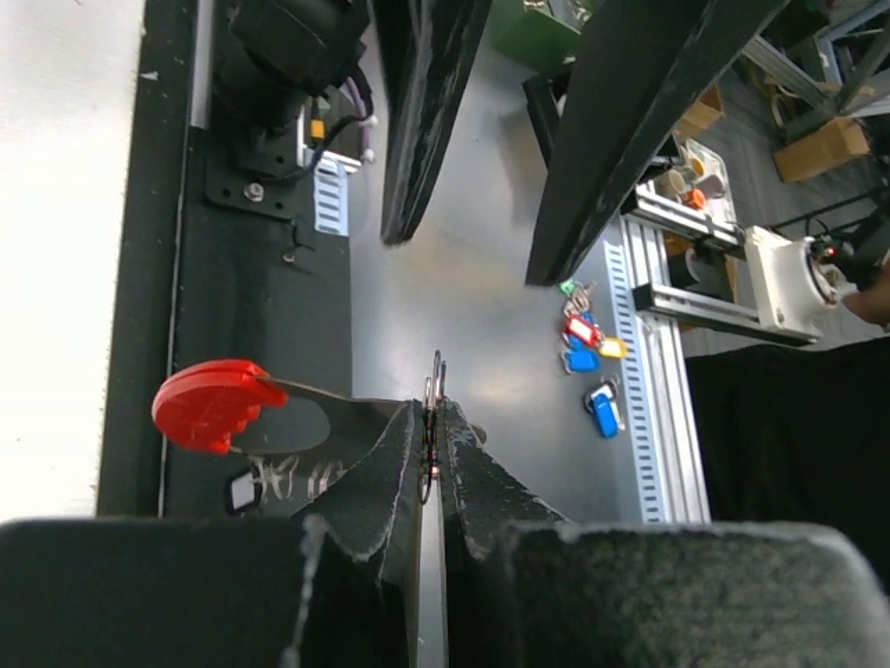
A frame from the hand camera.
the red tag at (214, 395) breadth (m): 0.025
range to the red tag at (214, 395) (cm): 16.5
